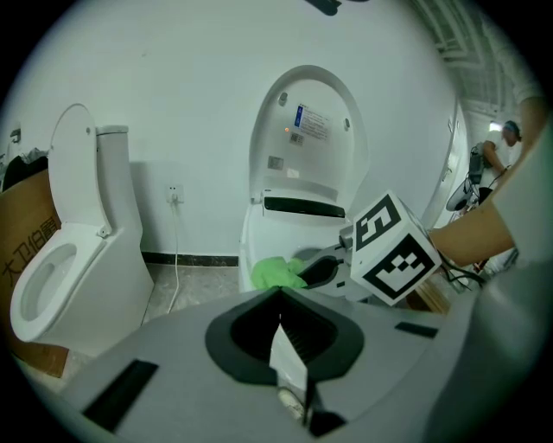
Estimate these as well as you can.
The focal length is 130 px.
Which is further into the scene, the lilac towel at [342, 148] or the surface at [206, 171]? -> not in the image
Compute the norm of the vector from the surface at [305, 112] to the surface at [349, 197]. [centimeters] Round it. Number only. -> 36
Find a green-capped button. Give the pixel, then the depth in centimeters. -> not in view
Depth to the lid at [308, 131], please. [centimeters] Round it. Number only. -> 39
What's the 3D distance the surface at [322, 205] to the surface at [184, 127]? [centimeters] Round it. Number only. -> 58
